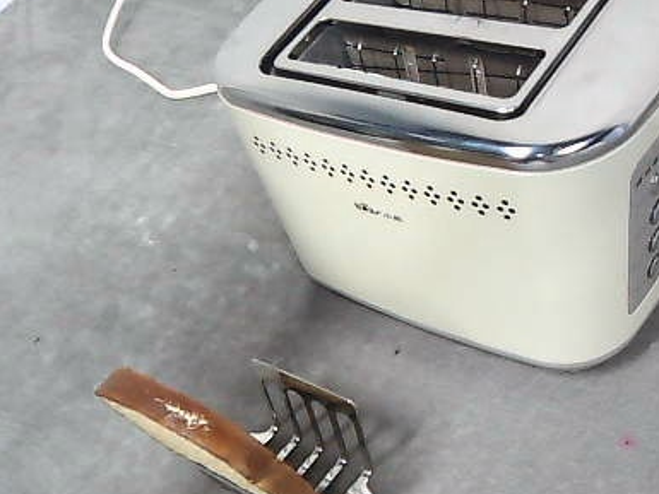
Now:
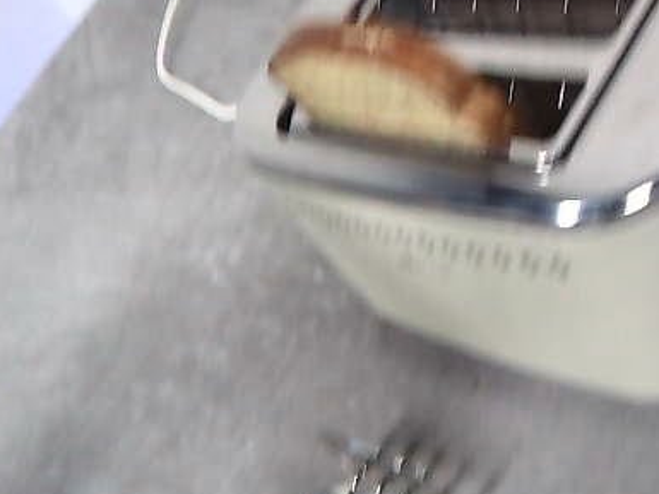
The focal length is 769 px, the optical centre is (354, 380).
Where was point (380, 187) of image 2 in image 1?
[352, 124]
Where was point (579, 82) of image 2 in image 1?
[539, 54]
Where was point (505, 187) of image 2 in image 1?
[468, 132]
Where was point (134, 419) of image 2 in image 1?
[44, 364]
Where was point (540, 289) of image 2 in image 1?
[479, 238]
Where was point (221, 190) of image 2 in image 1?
[158, 163]
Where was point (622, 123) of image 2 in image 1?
[570, 90]
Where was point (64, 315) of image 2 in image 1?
out of view
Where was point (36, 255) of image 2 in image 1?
out of view
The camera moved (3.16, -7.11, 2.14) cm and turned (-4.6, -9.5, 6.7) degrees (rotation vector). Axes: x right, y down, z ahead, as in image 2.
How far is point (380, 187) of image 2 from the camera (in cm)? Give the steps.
In image 1: (352, 124)
Lens distortion: small
Corrected for the turn = (352, 124) rotated by (4.6, 9.5, -6.7) degrees = (447, 45)
Disparity in y = 45 - 187 = -142 px
Pixels from centre = 45 - 380 = -335 px
Depth = (focal length · move down - pixels from centre · move ahead) / disparity = (769 · (-7.11) - (-335) · 2.14) / (-142) = (-5467.59 - (-716.9)) / (-142) = -4750.69 / (-142) = 33.5 cm
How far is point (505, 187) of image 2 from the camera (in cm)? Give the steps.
In image 1: (468, 132)
Lens distortion: small
Corrected for the turn = (468, 132) rotated by (4.6, 9.5, -6.7) degrees = (572, 31)
Disparity in y = 31 - 187 = -156 px
Pixels from centre = 31 - 380 = -349 px
Depth = (focal length · move down - pixels from centre · move ahead) / disparity = (769 · (-7.11) - (-349) · 2.14) / (-156) = (-5467.59 - (-746.86)) / (-156) = -4720.73 / (-156) = 30.3 cm
